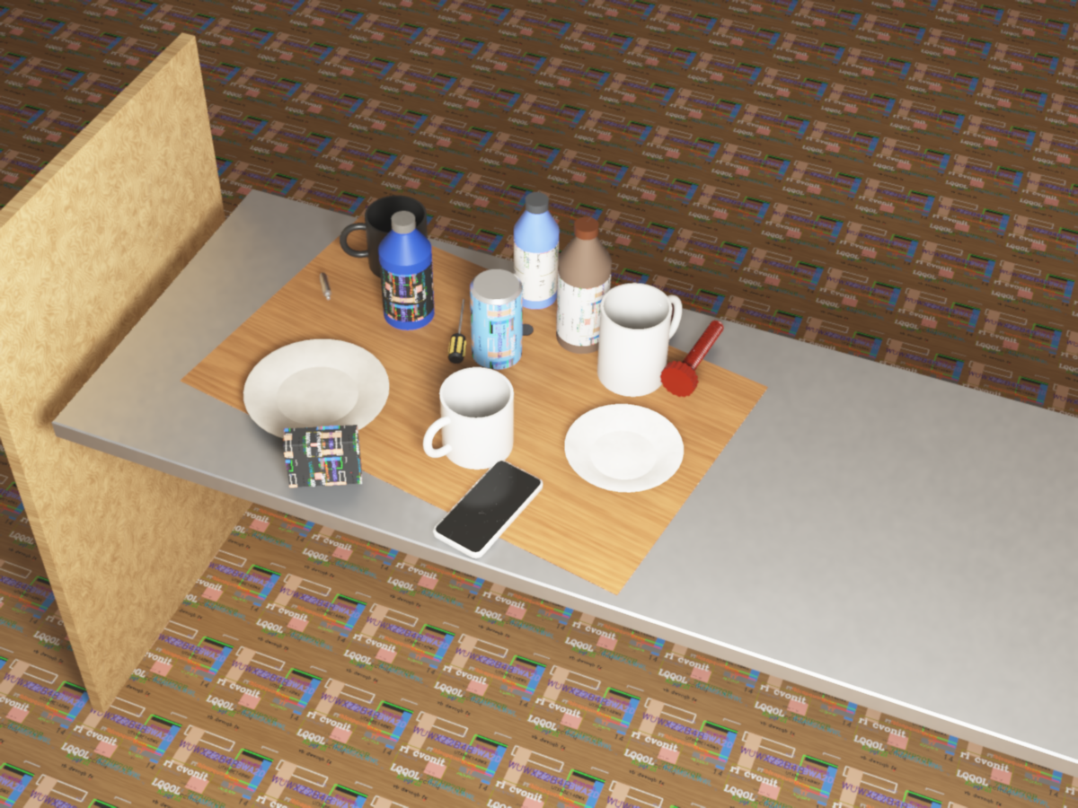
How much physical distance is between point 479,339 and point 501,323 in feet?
0.152

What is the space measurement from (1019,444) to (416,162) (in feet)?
5.982

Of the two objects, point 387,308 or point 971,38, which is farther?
point 971,38

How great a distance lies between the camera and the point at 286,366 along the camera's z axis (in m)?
2.034

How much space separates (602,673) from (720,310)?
2.969 feet

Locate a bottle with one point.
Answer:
(582, 288)

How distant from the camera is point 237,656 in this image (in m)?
2.553

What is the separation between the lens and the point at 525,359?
206.3 centimetres

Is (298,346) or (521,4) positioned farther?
(521,4)

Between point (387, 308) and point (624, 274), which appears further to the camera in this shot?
point (624, 274)

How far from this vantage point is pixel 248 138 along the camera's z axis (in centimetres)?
351.5

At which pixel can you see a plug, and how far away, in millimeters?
(325,285), 2139 millimeters

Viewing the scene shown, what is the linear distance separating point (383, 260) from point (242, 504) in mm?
858

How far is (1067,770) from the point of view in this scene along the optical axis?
5.487 feet

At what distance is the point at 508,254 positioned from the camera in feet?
10.674

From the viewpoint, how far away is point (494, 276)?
6.532 feet

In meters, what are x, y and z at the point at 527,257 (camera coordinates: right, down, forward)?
(-0.015, -0.192, 2.067)

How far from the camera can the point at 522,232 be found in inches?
80.74

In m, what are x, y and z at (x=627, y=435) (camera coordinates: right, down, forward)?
(0.110, 0.040, 1.965)
